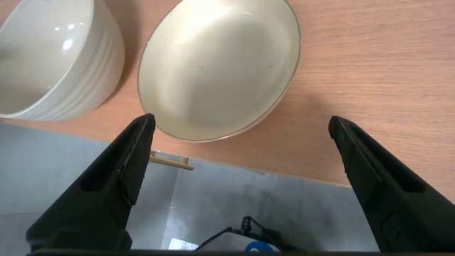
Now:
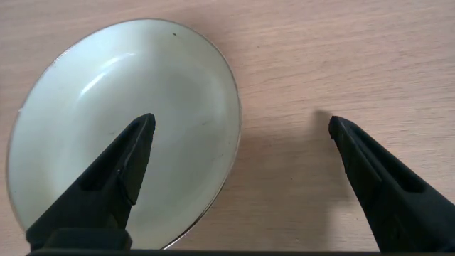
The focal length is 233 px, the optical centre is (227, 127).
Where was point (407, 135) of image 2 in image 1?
[441, 90]
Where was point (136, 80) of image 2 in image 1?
[224, 29]
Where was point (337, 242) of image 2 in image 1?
hidden
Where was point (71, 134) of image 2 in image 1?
[174, 63]
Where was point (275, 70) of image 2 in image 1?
[335, 29]
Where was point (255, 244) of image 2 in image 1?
[293, 151]
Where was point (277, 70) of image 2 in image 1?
[337, 29]
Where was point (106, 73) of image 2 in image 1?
[203, 21]
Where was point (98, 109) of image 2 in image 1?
[194, 48]
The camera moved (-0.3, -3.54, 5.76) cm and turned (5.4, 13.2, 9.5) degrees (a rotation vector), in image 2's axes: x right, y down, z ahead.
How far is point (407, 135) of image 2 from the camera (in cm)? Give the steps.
In image 1: (441, 90)
Lens distortion: small
Without the rotation = (441, 90) rotated by (-5.4, -13.2, -9.5) degrees = (351, 91)
Parallax in x = 351 - 407 = -56 px
Pixels from centre = 351 - 227 = 124 px
Depth = (focal length * move right - pixels from centre * move ahead) / parallax = (233 * (-0.3) - 124 * 5.76) / (-56) = (-69.9 - 714.24) / (-56) = -784.14 / (-56) = 14.0 cm
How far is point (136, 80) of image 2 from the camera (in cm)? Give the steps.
In image 1: (224, 29)
Lens distortion: small
Without the rotation = (224, 29) rotated by (-5.4, -13.2, -9.5) degrees = (156, 57)
Parallax in y = 57 - 80 = -23 px
Pixels from centre = 57 - 127 = -70 px
Depth = (focal length * move down - pixels from centre * move ahead) / parallax = (233 * (-3.54) - (-70) * 5.76) / (-23) = (-824.82 - (-403.2)) / (-23) = -421.62 / (-23) = 18.3 cm
